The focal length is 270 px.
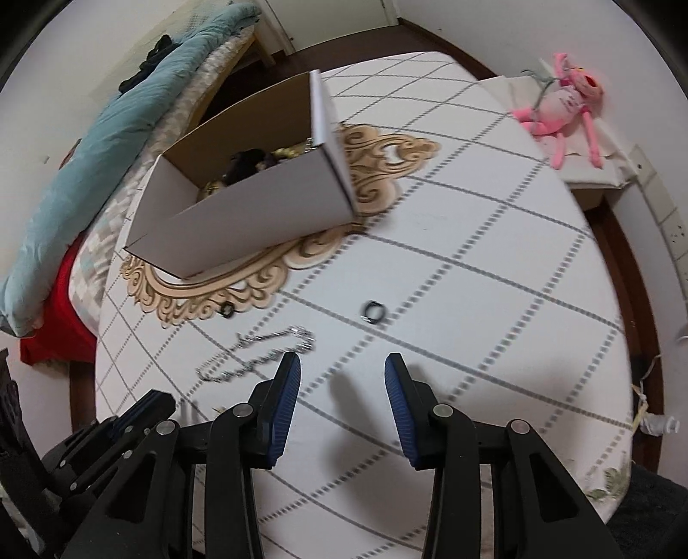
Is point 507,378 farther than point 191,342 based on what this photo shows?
No

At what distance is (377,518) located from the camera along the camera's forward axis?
0.368 ft

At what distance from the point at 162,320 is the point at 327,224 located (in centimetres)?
18.3

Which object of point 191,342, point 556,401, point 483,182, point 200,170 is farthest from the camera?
point 200,170

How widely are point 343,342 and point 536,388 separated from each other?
0.118 metres

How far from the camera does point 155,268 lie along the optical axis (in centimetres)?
24.4

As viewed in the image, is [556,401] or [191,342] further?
[191,342]

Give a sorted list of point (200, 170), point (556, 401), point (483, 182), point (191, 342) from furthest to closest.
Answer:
point (200, 170)
point (191, 342)
point (483, 182)
point (556, 401)

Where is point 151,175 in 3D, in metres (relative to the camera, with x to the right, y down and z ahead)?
(-0.182, -0.112, 0.186)

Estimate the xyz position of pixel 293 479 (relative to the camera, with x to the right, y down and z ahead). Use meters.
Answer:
(-0.031, 0.118, 0.134)

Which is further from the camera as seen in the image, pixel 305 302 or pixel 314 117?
pixel 305 302

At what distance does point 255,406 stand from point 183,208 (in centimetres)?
23.9

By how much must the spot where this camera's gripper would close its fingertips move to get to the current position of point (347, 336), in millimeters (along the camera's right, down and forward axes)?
(2, -10, 26)

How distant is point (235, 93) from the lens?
136.6 cm

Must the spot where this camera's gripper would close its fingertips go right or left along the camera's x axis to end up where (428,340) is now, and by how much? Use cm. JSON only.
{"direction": "right", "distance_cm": 4.7}

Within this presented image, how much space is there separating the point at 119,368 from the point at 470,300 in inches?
13.98

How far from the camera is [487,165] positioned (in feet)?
0.532

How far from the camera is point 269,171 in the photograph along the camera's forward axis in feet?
0.411

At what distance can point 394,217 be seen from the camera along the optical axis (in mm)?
172

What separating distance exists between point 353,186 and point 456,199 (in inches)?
3.06

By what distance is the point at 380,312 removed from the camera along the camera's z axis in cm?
15.4

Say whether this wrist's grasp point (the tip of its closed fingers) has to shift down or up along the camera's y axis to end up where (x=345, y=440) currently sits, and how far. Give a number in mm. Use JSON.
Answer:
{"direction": "down", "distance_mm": 48}

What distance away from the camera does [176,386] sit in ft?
0.603

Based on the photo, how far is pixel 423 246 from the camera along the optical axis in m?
0.159

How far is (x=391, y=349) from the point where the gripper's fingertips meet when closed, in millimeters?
31

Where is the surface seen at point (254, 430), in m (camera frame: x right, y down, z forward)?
(-0.027, 0.042, 0.070)

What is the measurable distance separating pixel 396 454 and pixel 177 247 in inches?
8.02
